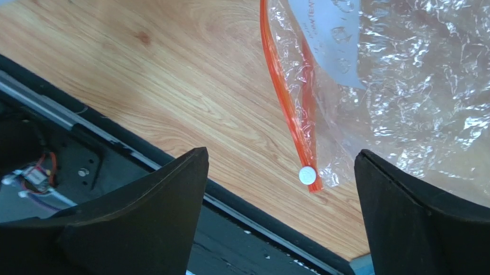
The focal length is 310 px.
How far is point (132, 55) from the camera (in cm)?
32.8
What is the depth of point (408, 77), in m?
0.28
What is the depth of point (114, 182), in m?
0.40
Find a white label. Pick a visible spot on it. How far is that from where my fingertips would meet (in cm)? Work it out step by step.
Where the fingertips would meet: at (279, 153), depth ≈ 14.9 cm
White label: at (333, 38), depth ≈ 27.6 cm
Forward = object depth - fingertip depth = 27.6 - 14.9 = 12.7 cm
Right of the fingertips ≈ 4.9 cm
Down from the fingertips ≈ -9.0 cm
Distance = √(forward² + right² + down²) = √(12.7² + 4.9² + (-9.0)²) = 16.3 cm
